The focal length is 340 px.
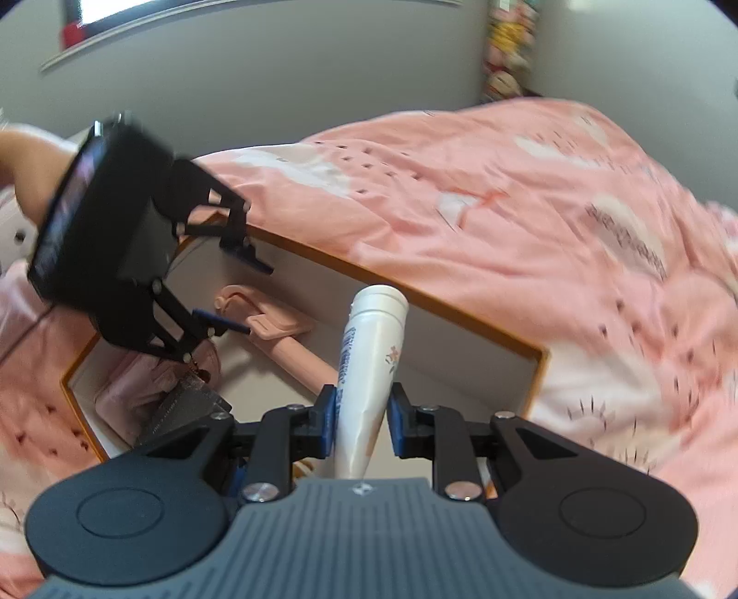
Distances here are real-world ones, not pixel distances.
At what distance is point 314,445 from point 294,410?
0.041 ft

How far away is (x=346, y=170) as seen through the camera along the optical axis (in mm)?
504

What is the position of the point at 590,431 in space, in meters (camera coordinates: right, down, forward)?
(0.201, 0.105, 0.241)

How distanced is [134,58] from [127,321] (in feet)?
4.132

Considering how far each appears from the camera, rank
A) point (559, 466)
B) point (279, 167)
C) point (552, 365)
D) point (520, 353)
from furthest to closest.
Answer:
point (279, 167), point (552, 365), point (520, 353), point (559, 466)

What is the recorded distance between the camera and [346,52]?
1.225 meters

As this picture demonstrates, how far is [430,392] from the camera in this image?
29.2 centimetres

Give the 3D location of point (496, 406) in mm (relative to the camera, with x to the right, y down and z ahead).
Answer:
(114, 80, 268)

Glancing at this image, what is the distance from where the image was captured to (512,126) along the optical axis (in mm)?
667

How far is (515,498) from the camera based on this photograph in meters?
0.052

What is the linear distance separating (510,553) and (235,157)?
507mm

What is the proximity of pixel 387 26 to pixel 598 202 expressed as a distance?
1.423 metres

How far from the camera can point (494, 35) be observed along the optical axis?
1373mm

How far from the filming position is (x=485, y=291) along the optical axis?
305 millimetres

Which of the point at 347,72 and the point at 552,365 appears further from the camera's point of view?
the point at 347,72

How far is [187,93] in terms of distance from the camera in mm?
997

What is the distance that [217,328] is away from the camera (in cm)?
27.3

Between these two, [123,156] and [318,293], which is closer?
[123,156]

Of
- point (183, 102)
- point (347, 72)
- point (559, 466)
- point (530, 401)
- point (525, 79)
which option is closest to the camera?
point (559, 466)

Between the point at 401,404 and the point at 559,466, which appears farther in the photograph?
the point at 401,404

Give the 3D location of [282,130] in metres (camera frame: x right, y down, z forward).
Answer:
(-0.345, -0.800, 1.360)

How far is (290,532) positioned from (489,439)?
2.45 inches

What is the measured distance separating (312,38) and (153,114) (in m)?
0.718
